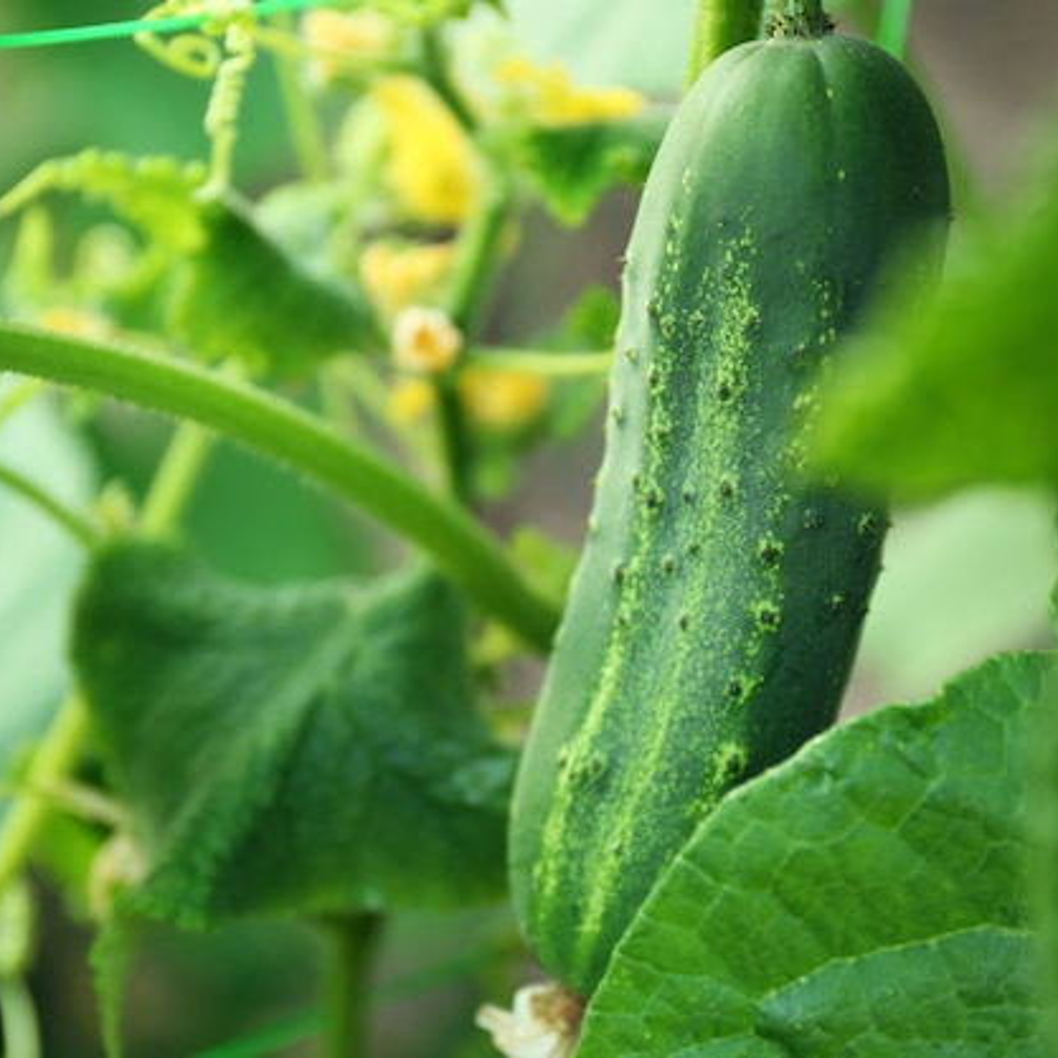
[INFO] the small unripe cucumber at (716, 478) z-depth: 0.388 metres
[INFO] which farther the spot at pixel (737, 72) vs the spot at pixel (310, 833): The spot at pixel (310, 833)
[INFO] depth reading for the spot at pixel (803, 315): 0.380 metres
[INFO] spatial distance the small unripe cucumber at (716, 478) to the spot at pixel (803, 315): 0.022 metres
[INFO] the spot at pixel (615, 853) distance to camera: 0.398 metres
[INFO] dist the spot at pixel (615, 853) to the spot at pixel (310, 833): 0.084 metres
